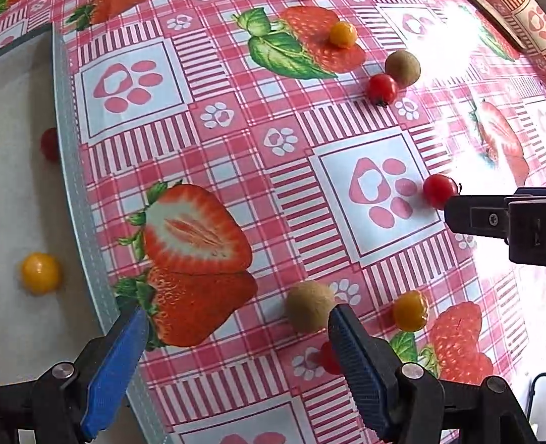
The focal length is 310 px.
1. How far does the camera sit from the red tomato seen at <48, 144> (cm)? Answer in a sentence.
The red tomato seen at <48, 144> is at a depth of 14.4 cm.
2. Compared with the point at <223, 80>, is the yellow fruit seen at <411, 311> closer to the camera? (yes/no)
yes
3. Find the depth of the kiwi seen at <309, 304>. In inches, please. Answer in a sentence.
The distance from the camera to the kiwi seen at <309, 304> is 5.6 in.
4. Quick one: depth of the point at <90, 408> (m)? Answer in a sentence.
Looking through the camera, the point at <90, 408> is about 0.057 m away.
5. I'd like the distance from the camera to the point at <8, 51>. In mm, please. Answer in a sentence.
The camera is separated from the point at <8, 51> by 143 mm.
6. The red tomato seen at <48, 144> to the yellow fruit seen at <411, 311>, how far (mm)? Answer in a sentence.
The real-world distance between the red tomato seen at <48, 144> and the yellow fruit seen at <411, 311> is approximately 225 mm.
